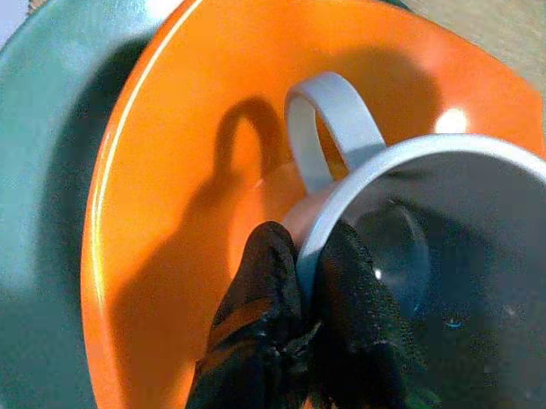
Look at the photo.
The depth of the handle at pixel <329, 124> is 9.5 cm.
The scene depth at the point at <338, 331> is 6.2 cm.
The distance between the lens and the point at <398, 62> is 15.0 cm.
Of the point at <524, 176> and the point at <530, 327>, the lower depth value goes to the point at <524, 176>.
Judging by eye, the point at <20, 65> is 12.5 cm from the camera.
